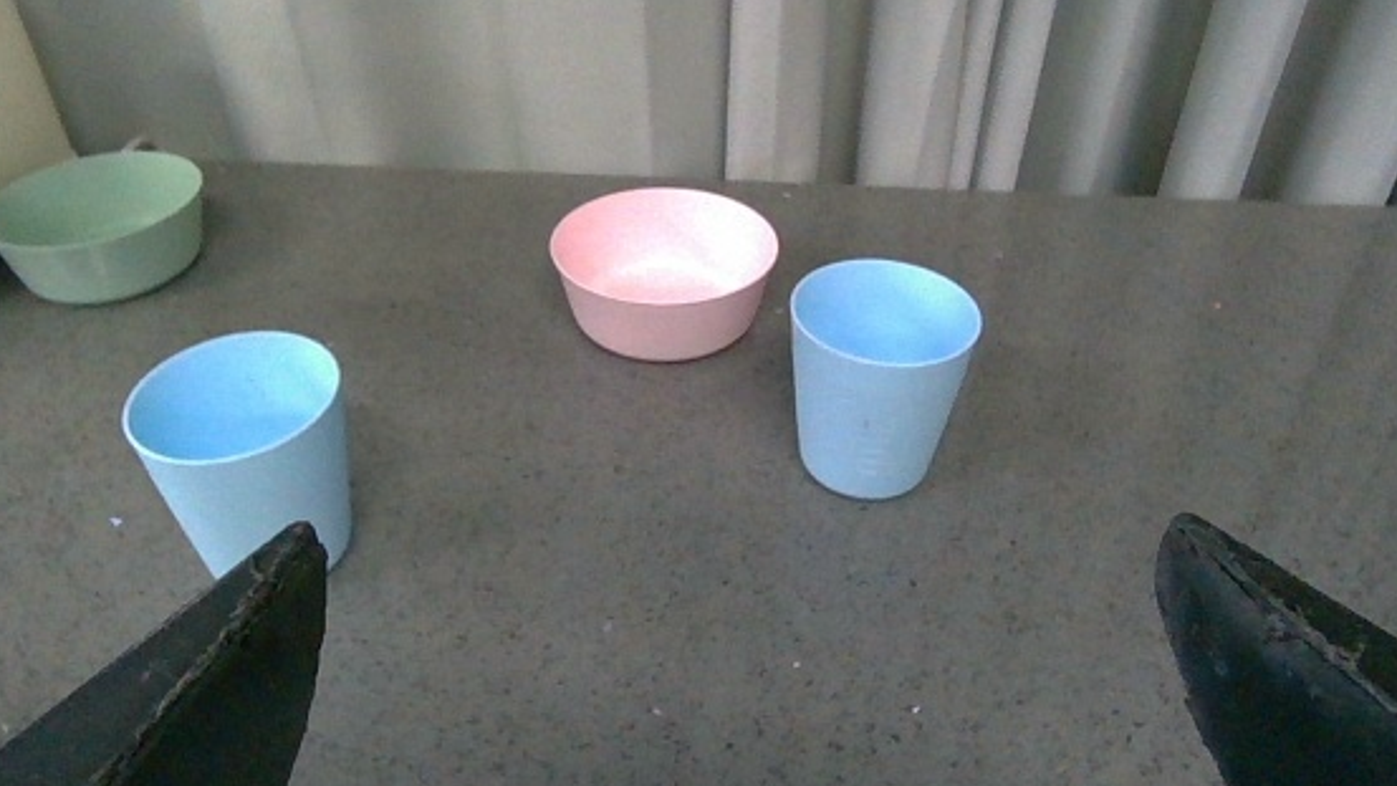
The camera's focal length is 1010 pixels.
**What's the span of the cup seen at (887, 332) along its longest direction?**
10.3 cm

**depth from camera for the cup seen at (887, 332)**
45.8 cm

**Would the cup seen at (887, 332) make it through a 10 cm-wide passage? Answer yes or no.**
yes

